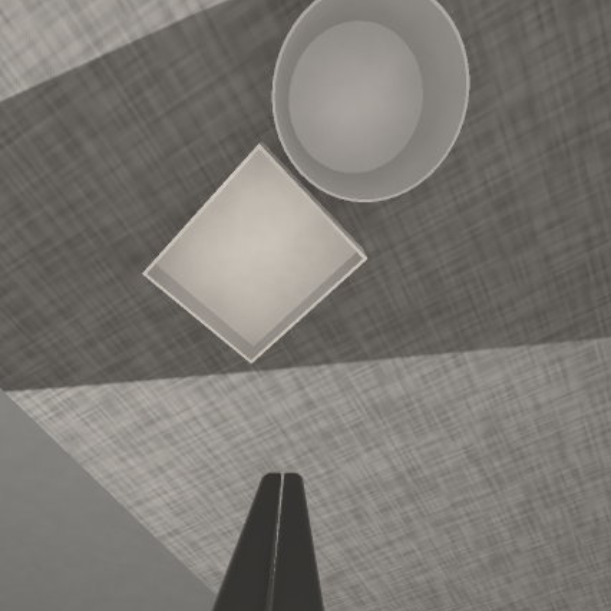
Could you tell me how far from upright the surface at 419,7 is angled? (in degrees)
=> 3
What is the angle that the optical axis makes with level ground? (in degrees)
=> 67
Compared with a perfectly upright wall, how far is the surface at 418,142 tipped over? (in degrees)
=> 10
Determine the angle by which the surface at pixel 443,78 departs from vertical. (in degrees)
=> 6
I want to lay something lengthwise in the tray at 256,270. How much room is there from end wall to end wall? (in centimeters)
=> 9.9
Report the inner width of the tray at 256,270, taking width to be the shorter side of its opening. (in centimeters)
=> 8.5
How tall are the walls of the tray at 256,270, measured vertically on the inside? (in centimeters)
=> 1.9
